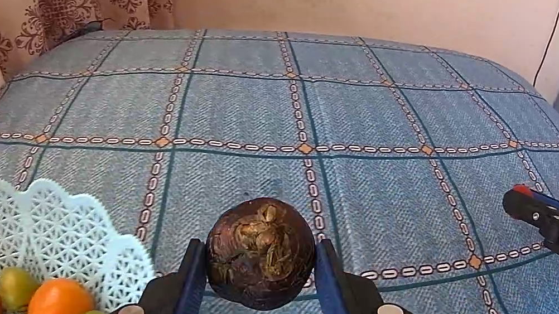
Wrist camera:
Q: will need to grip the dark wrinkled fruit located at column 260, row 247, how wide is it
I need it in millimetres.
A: I'd put it at 38 mm.
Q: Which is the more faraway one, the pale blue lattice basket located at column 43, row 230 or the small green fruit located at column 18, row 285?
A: I think the pale blue lattice basket.
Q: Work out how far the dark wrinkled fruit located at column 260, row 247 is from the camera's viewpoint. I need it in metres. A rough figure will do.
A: That's 0.11 m.
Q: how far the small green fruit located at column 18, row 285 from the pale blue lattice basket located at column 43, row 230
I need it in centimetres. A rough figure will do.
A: They're about 4 cm apart.
